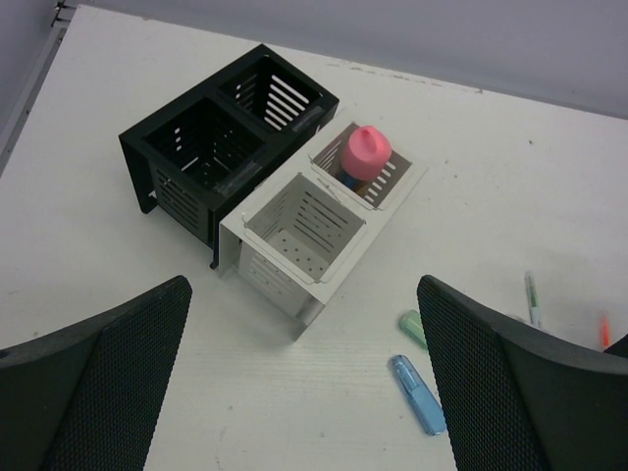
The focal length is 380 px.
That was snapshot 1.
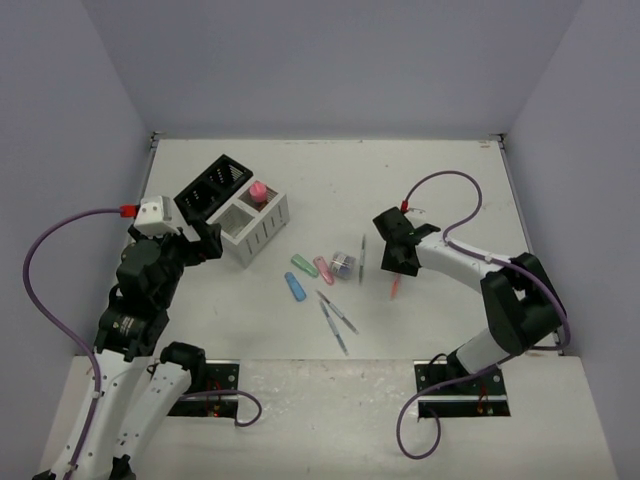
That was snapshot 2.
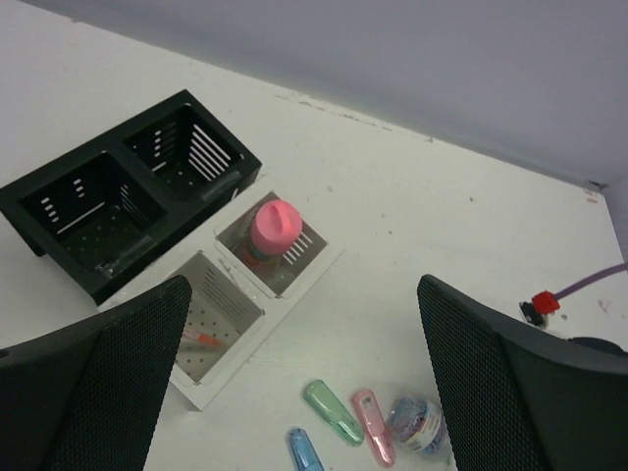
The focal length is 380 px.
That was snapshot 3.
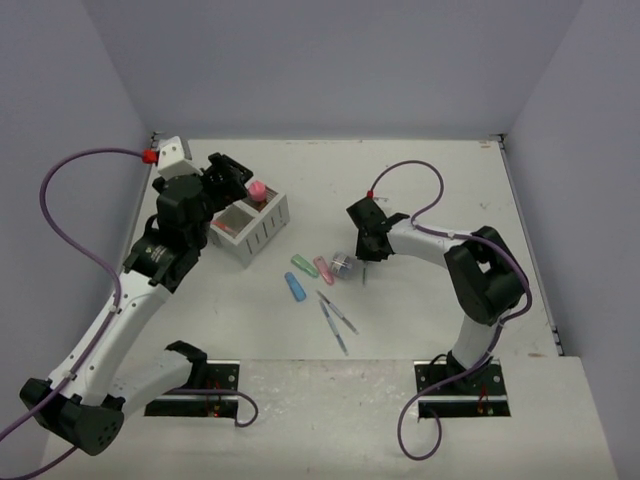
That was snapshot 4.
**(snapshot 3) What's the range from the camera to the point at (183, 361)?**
0.371 m or so.

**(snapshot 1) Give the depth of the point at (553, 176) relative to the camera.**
That's 0.622 m.

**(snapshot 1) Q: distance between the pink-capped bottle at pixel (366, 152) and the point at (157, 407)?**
I'd say 0.277 m.

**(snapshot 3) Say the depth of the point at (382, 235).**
Approximately 0.553 m.

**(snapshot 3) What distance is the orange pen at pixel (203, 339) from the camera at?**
That's 0.387 m.

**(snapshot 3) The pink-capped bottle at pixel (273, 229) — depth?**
About 0.325 m from the camera.

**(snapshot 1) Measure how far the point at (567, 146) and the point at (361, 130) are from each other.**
Somewhere around 0.515 m.

